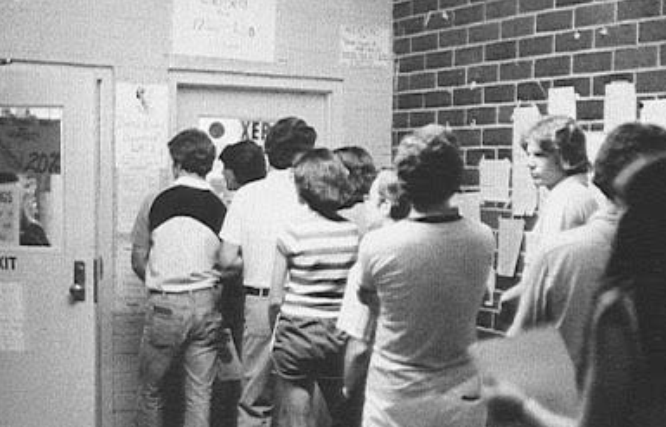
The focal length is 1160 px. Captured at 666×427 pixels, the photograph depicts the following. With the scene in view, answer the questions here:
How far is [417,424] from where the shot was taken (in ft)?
10.6

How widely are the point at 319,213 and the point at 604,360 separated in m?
2.18

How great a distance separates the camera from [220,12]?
236 inches

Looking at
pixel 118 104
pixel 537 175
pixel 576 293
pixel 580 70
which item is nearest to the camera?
pixel 576 293

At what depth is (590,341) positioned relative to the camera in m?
2.32

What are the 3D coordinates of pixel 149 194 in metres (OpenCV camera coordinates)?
(-0.89, -0.09, 5.73)

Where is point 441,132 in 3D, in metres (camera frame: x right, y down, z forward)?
(0.31, -0.23, 3.29)

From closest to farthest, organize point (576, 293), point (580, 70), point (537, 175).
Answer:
1. point (576, 293)
2. point (537, 175)
3. point (580, 70)

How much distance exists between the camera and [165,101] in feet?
19.3

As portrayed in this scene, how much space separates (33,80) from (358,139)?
1.85m

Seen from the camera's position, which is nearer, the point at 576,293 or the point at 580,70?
the point at 576,293

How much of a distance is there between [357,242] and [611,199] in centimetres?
146

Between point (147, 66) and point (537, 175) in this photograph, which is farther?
point (147, 66)

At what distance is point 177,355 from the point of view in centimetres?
522

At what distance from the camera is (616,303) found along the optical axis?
232cm

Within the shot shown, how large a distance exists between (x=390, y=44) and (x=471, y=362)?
3.43m

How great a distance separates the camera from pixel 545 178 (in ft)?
13.6

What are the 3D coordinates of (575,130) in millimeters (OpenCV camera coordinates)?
(850, -292, 4042)

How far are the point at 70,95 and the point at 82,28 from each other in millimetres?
597

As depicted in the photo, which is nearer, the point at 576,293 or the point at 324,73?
the point at 576,293

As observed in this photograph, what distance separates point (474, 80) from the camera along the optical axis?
572cm

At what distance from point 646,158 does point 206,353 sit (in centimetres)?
287

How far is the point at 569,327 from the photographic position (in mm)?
3024
